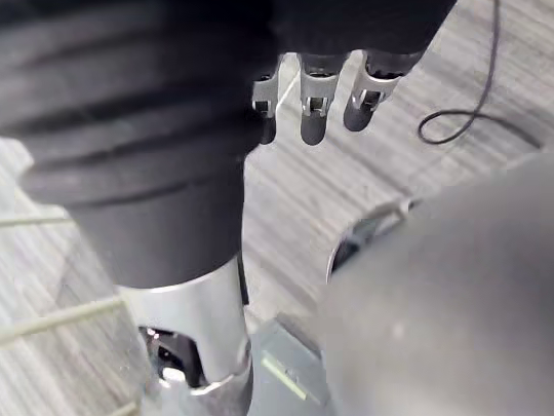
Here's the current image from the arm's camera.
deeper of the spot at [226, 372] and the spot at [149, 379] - the spot at [149, 379]
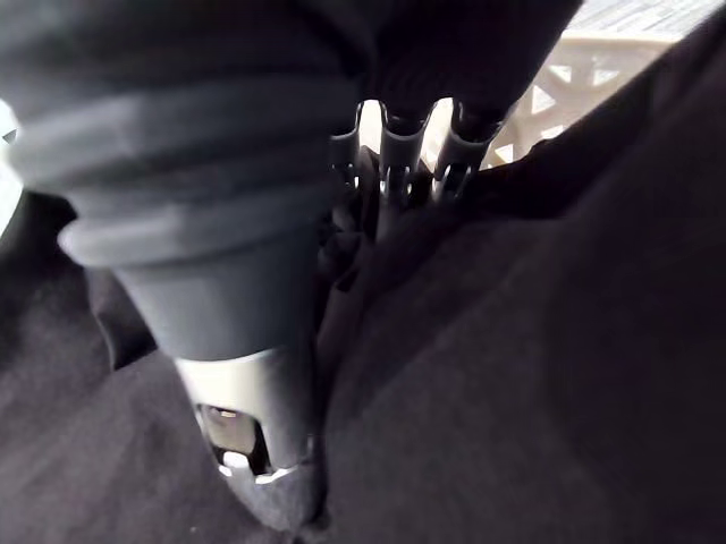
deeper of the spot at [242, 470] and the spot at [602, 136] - the spot at [602, 136]
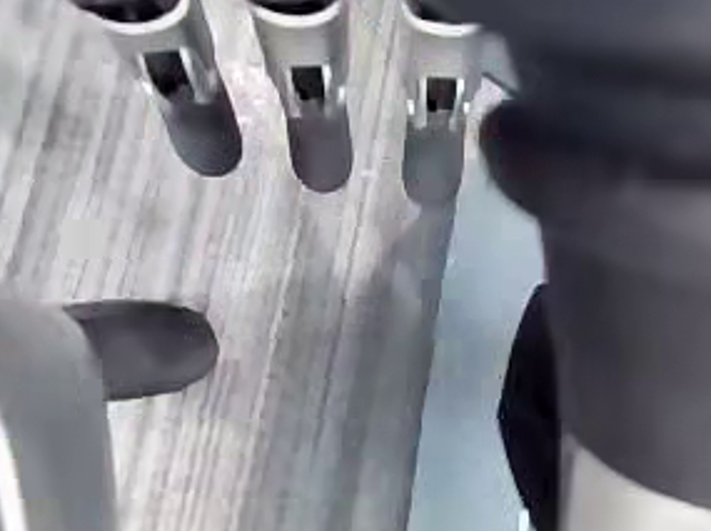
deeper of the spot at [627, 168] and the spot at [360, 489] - the spot at [360, 489]
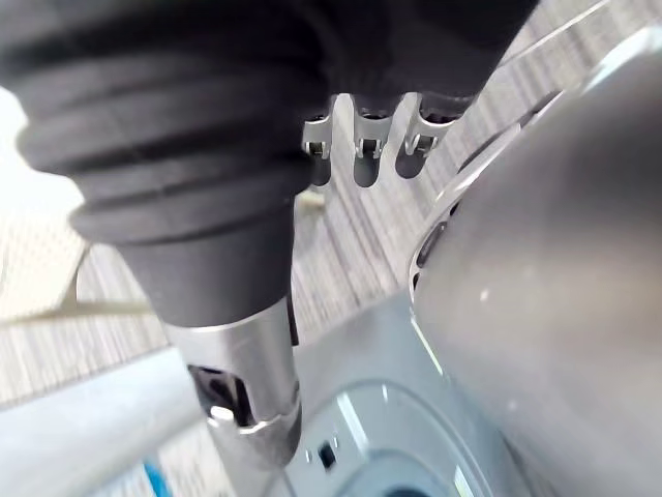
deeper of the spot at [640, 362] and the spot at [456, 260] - the spot at [456, 260]
